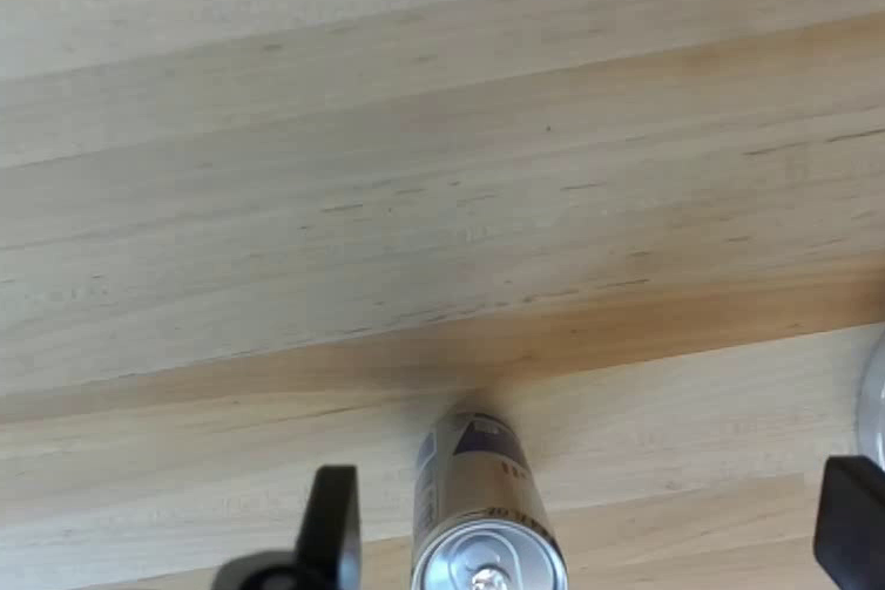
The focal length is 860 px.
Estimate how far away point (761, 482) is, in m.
0.407
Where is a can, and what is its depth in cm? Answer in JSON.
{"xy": [490, 564], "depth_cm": 28.2}
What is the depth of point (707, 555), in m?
0.416
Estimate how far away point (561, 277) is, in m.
0.383
